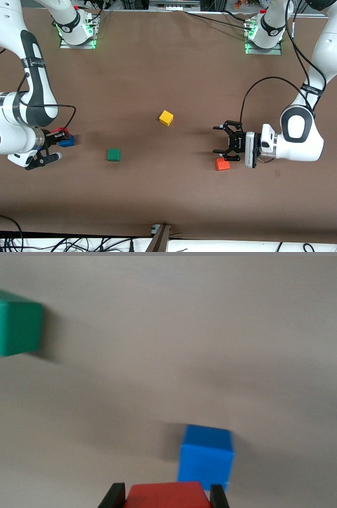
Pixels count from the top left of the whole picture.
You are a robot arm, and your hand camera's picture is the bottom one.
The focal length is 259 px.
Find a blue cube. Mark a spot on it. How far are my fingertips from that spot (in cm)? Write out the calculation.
Where the fingertips would meet: at (169, 498), depth ≈ 16.4 cm
Blue cube: at (206, 455), depth ≈ 23.9 cm
Ahead = object depth − fingertip depth = 23.9 − 16.4 = 7.5 cm
Right of the fingertips ≈ 2.9 cm
Down from the fingertips ≈ -1.3 cm
Total distance = √(ahead² + right² + down²) = √(7.5² + 2.9² + (-1.3)²) = 8.1 cm
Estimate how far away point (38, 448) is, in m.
0.310
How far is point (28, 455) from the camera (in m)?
0.315
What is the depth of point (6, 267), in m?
0.246
